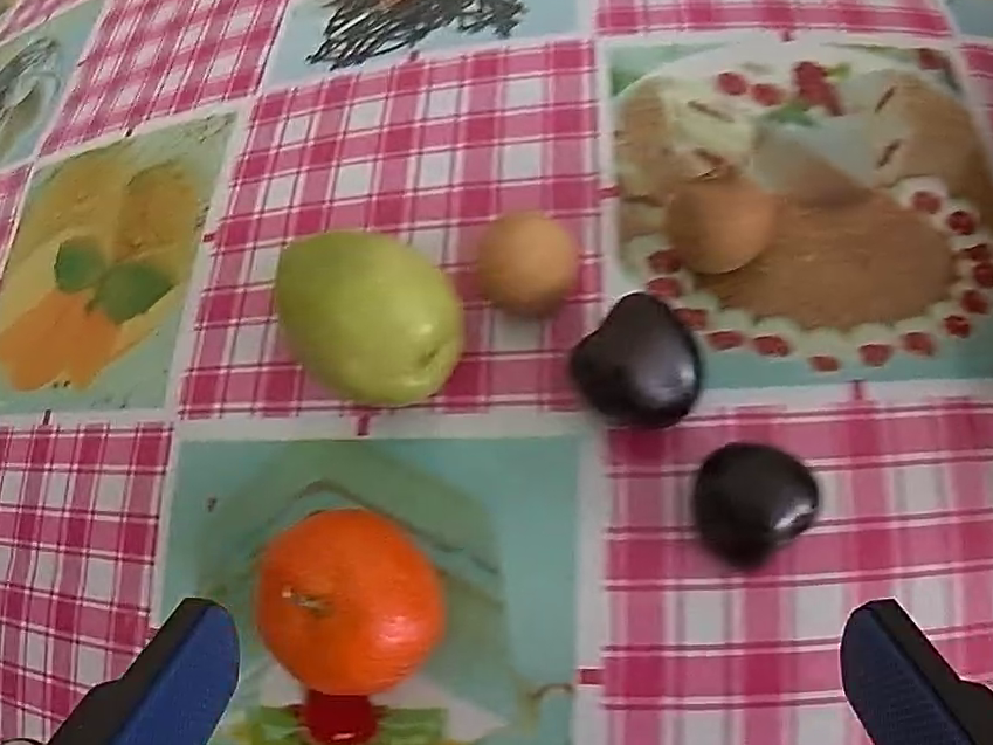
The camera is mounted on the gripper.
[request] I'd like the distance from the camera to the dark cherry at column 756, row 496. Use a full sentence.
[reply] From where the picture was taken, the dark cherry at column 756, row 496 is about 137 millimetres away.
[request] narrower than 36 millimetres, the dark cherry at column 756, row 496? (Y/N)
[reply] Y
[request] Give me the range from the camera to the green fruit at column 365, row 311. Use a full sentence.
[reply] The photo places the green fruit at column 365, row 311 at a depth of 152 millimetres.
